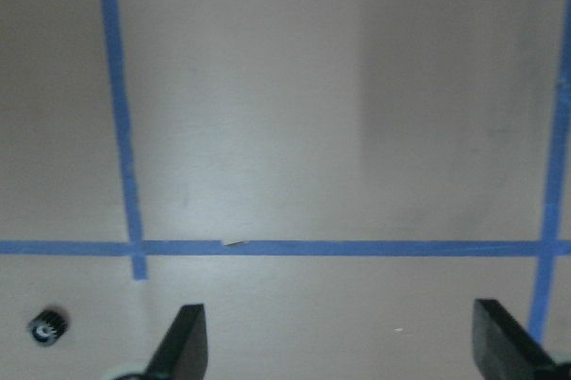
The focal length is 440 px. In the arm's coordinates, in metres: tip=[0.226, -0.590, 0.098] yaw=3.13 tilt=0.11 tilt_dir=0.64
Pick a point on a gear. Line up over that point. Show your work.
Gear: at (49, 325)
Where the gripper would land: (338, 221)
Gap right in the image ≈ -0.192 m
Gap up in the image ≈ -0.075 m
Image right, in the arm's axes = (cos(yaw), sin(yaw)) = (cos(3.13), sin(3.13)) = (-1.000, 0.012)
Image up, in the arm's axes = (-sin(yaw), cos(yaw)) = (-0.012, -1.000)
Move = gap right × image right + gap up × image up = -0.192 × (-1.000, 0.012) + (-0.075) × (-0.012, -1.000) = (0.193, 0.073) m
New position = tip + move = (0.226, -0.590) + (0.193, 0.073) = (0.419, -0.517) m
Length of the move = √(0.193² + 0.073²) = 0.206 m
Lined up already (within 0.02 m)? 0.206 ≥ 0.02, so no
